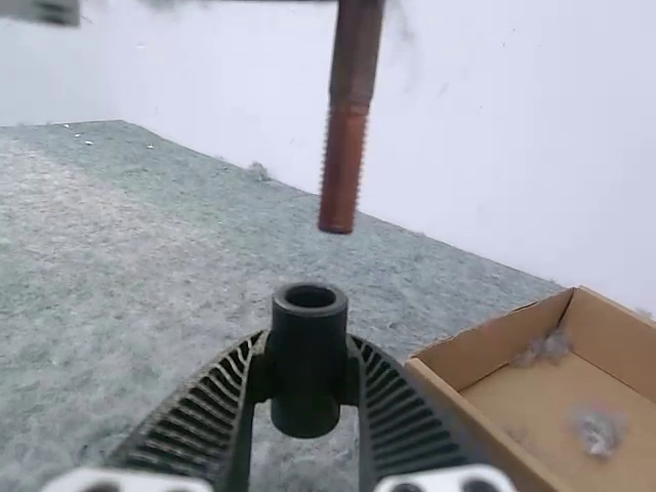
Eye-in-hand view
1. Figure out whether the surface at (250, 185) or the black sleeve at (309, 354) is nearer the camera. Tell me briefly.
The black sleeve at (309, 354) is nearer the lens.
2. Figure out whether the surface at (208, 288) or the surface at (546, 223) is nearer the camera. Tell me briefly.
The surface at (208, 288) is nearer the lens.
3. Figure out whether the surface at (365, 289) or the surface at (501, 231) is nearer the camera. Tell me briefly.
The surface at (365, 289) is nearer the lens.
4. the camera and the surface at (460, 81) less than 20 centimeters apart? (yes/no)
no
